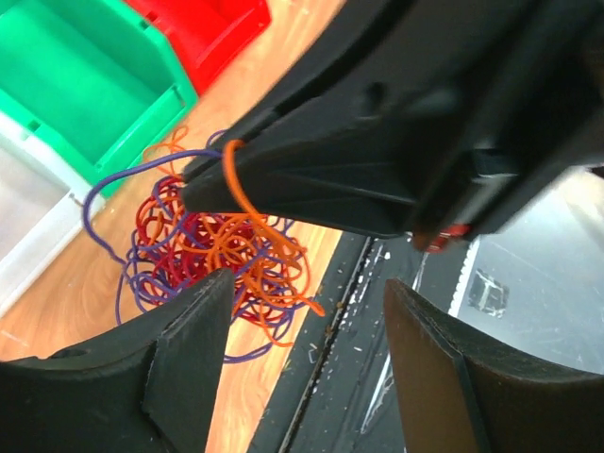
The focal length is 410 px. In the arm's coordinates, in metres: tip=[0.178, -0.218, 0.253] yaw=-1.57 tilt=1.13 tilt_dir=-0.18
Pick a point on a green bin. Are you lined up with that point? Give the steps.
Green bin: pixel (67, 60)
Going straight down, the gripper lands at: (218, 304)
Offset right in the image ≈ -0.148 m
Offset up in the image ≈ 0.207 m
Image right, in the arm's axes = (cos(yaw), sin(yaw)) = (cos(-1.57), sin(-1.57)) = (0.001, -1.000)
Image up, in the arm's axes = (-sin(yaw), cos(yaw)) = (1.000, 0.001)
Move = offset right × image right + offset up × image up = -0.148 × (0.001, -1.000) + 0.207 × (1.000, 0.001) = (0.207, 0.148) m
New position = tip + move = (0.178, -0.218) + (0.207, 0.148) = (0.385, -0.070) m
Length of the move = √(0.207² + 0.148²) = 0.254 m
Lined up (within 0.02 m)? 0.254 ≥ 0.02, so no
